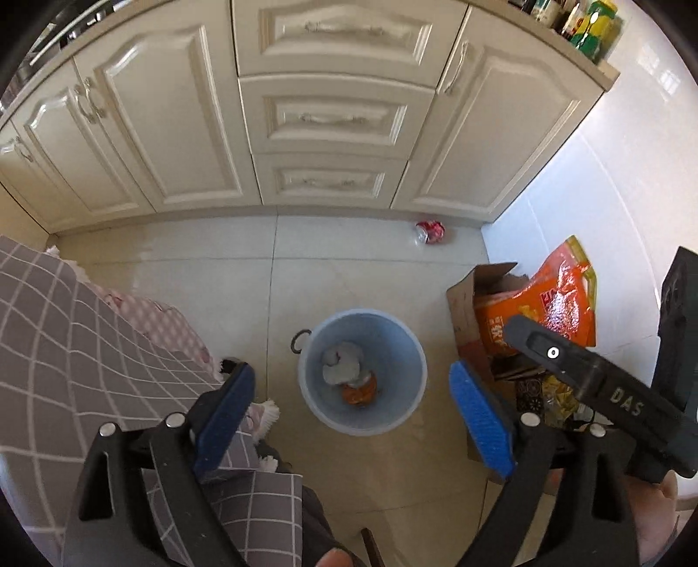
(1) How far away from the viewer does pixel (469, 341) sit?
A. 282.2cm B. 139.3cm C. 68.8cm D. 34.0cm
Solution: C
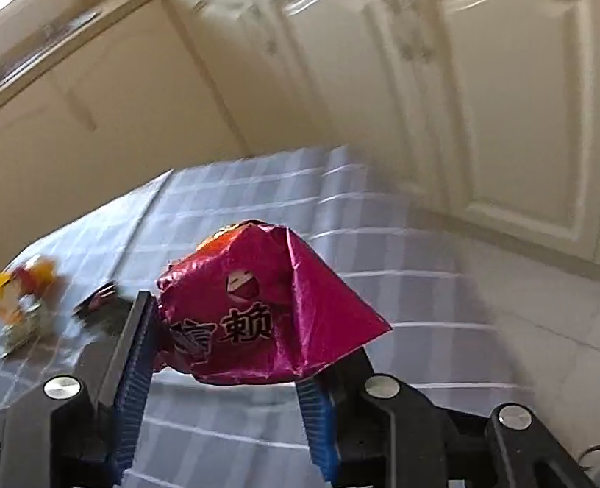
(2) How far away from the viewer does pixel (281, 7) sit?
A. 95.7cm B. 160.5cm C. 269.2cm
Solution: A
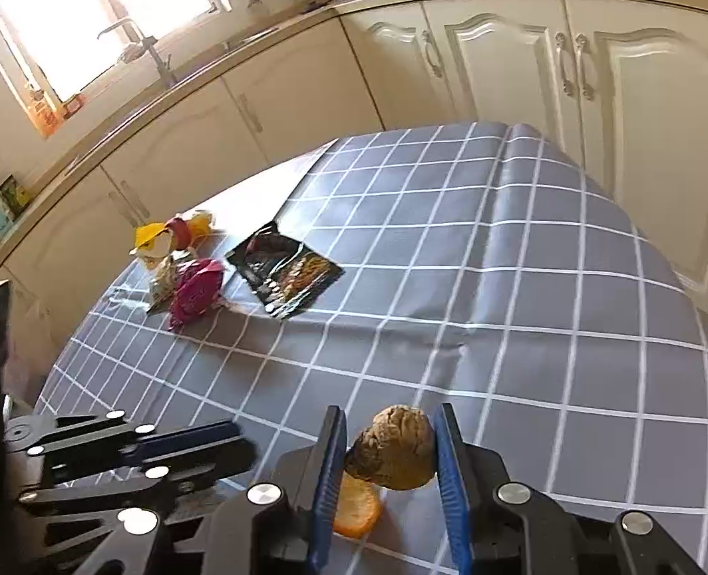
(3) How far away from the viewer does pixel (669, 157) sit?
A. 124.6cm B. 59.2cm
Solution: B
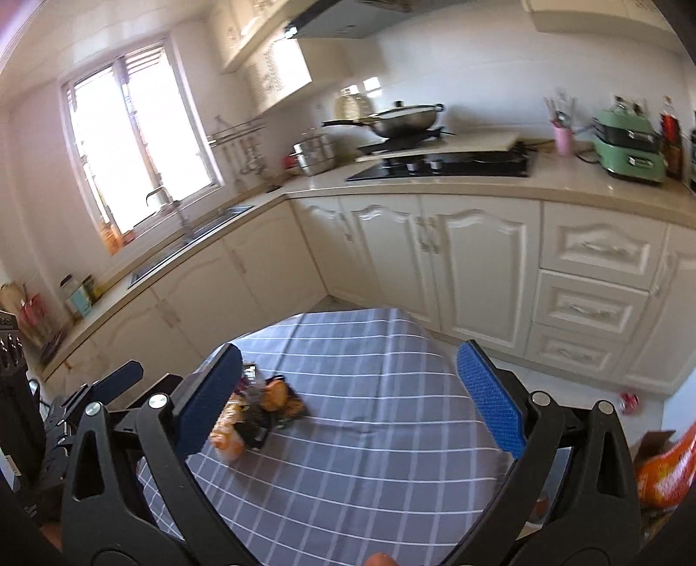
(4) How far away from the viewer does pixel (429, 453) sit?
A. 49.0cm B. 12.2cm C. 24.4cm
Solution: C
